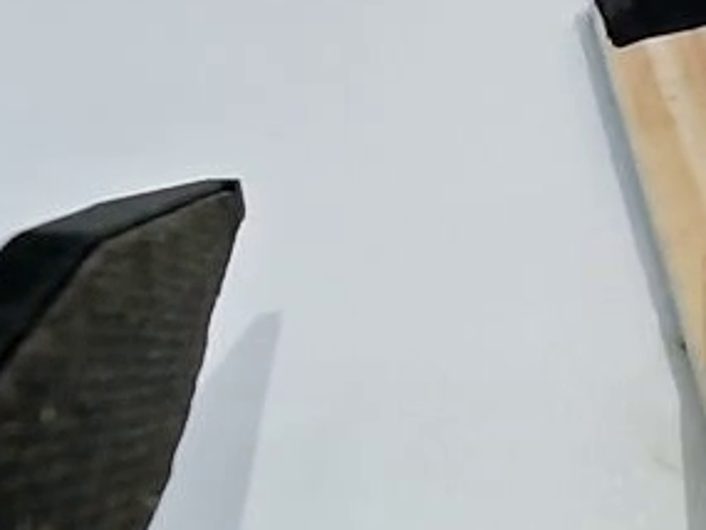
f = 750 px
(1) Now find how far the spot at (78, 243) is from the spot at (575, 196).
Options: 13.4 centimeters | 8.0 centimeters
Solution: 8.0 centimeters
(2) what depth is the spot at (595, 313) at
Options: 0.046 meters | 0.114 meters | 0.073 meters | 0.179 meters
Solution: 0.114 meters
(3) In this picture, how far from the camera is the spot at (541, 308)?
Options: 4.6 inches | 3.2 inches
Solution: 4.6 inches
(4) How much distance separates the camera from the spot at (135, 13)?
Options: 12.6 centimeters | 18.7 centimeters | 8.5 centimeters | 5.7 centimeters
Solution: 18.7 centimeters
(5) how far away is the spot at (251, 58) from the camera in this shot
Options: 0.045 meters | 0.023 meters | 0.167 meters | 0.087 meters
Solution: 0.167 meters
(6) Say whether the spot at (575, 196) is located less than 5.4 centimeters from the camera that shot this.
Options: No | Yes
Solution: No
